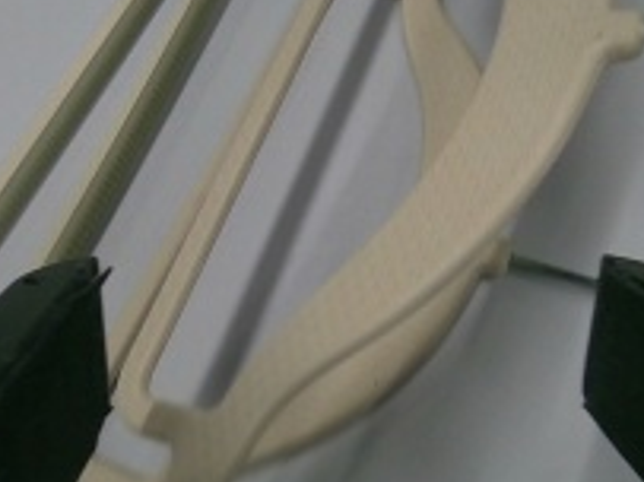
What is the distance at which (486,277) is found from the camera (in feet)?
0.481

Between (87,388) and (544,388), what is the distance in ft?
0.287

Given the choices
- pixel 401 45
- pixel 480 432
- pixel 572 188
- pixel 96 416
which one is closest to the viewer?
pixel 96 416

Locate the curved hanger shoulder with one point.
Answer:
(493, 182)

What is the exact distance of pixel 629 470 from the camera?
12.5 centimetres

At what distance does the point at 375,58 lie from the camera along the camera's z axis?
0.182 m

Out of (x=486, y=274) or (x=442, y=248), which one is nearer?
(x=442, y=248)

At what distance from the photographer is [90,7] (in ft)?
0.690

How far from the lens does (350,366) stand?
13.8 centimetres

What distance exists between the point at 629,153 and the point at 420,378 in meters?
0.070

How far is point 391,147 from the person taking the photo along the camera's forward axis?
0.168 m

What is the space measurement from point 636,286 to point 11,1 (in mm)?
209

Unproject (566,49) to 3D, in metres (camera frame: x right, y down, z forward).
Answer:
(0.038, -0.030, 0.111)

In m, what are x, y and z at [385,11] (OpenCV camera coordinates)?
(0.017, -0.062, 0.190)

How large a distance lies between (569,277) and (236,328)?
0.071 m

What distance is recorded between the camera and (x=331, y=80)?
181 millimetres

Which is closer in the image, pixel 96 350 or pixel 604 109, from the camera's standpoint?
pixel 96 350

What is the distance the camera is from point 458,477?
12.9 centimetres
